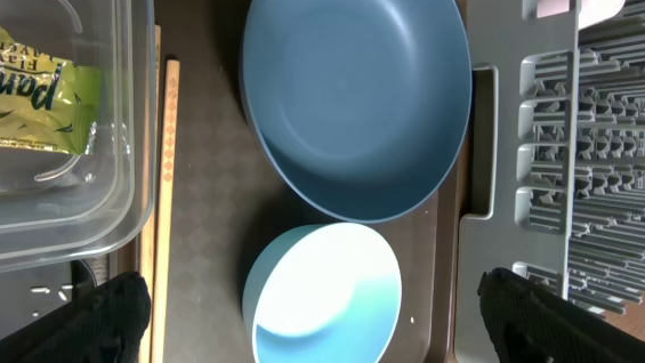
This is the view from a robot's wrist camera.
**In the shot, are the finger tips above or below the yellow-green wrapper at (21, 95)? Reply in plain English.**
The finger tips appear below the yellow-green wrapper at (21, 95) in the shot.

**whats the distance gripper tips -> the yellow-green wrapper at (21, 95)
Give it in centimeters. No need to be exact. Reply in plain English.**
The Euclidean distance from the gripper fingertips to the yellow-green wrapper at (21, 95) is 16 cm.

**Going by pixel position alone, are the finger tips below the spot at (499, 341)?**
No.

